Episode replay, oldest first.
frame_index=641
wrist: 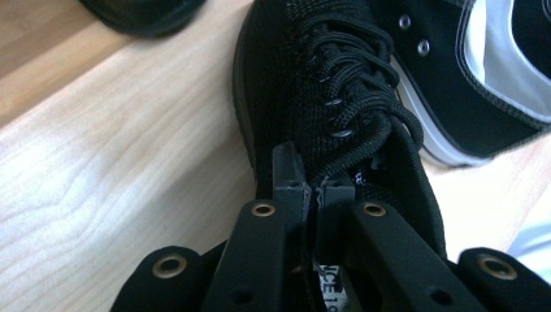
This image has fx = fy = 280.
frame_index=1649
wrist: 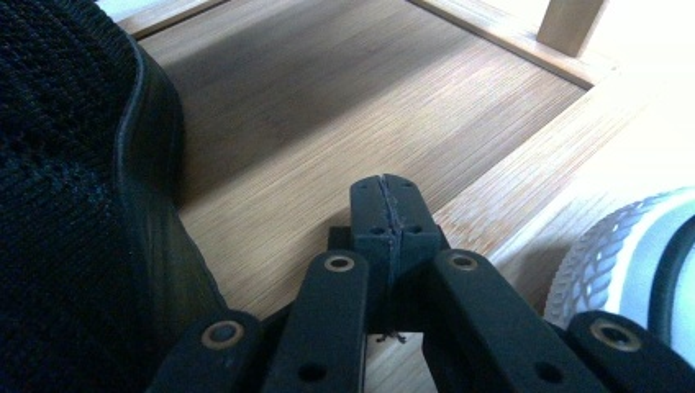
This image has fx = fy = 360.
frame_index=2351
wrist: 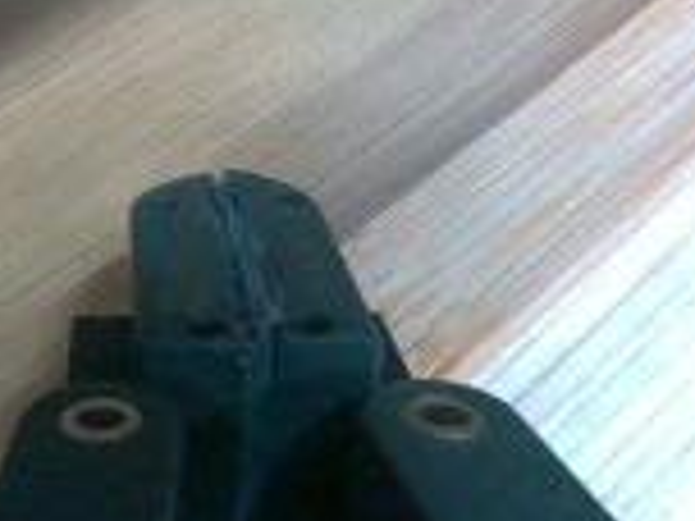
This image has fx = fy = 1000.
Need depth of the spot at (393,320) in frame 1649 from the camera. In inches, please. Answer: 3.2 in
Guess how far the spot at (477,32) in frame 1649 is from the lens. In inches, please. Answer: 6.8 in
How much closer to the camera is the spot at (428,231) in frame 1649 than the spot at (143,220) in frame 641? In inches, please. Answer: 4.0 in
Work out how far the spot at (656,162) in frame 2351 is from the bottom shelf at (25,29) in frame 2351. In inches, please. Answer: 3.5 in
